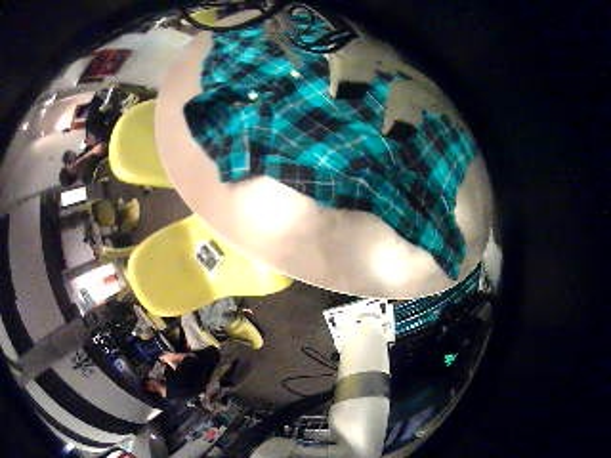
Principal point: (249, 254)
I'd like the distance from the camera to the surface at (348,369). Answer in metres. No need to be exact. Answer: 0.15 m
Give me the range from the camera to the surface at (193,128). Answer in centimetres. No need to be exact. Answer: 18 cm
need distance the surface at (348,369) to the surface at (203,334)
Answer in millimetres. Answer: 1279 mm
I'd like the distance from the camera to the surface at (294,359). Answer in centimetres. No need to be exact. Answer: 134 cm
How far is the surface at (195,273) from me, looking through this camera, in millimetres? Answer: 794 mm
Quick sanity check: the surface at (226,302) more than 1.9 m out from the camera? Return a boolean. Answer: False
